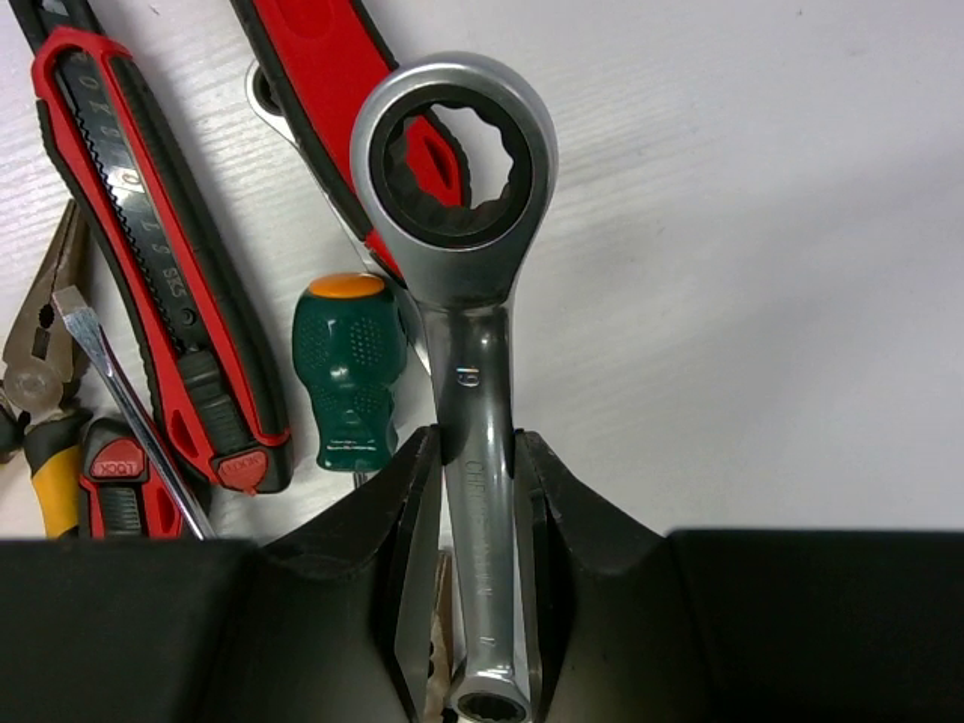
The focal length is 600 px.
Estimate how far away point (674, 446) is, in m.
0.208
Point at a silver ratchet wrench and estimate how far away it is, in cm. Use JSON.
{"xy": [457, 255], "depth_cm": 11.3}
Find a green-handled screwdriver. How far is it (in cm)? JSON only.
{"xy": [350, 347], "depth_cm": 16.9}
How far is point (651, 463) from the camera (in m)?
0.209
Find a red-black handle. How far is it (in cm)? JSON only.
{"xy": [323, 53], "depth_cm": 15.6}
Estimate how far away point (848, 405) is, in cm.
20.6
